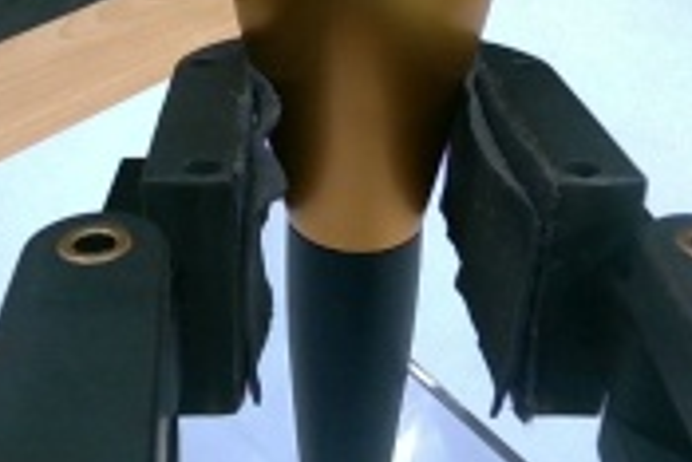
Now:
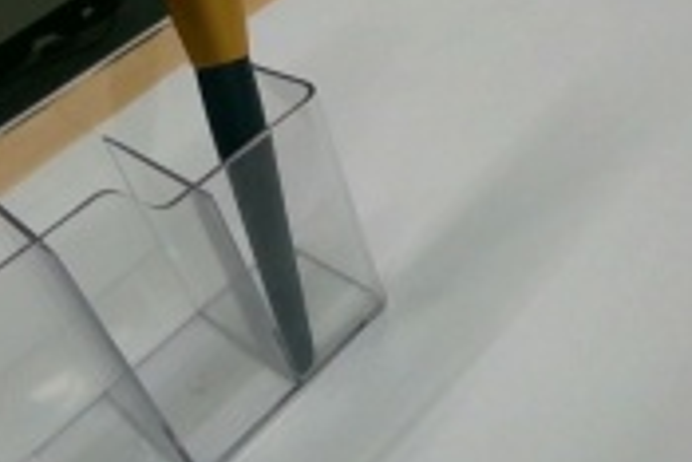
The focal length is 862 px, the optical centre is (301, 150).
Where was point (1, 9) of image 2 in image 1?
out of view
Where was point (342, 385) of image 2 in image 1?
out of view
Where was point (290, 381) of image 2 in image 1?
out of view
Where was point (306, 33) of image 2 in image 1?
hidden
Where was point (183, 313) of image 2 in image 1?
out of view
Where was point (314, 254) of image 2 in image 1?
out of view
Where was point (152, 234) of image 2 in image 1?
out of view
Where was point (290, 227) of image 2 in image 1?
out of view
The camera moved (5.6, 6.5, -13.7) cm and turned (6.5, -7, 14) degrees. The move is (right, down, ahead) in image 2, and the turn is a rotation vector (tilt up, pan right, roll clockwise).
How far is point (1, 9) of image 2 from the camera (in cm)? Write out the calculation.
Same point in image 1: out of view, so can't triangulate
Depth by eye ≈ 180.2 cm
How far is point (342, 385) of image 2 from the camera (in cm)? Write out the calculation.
Same point in image 1: out of view, so can't triangulate
Depth by eye ≈ 26.3 cm
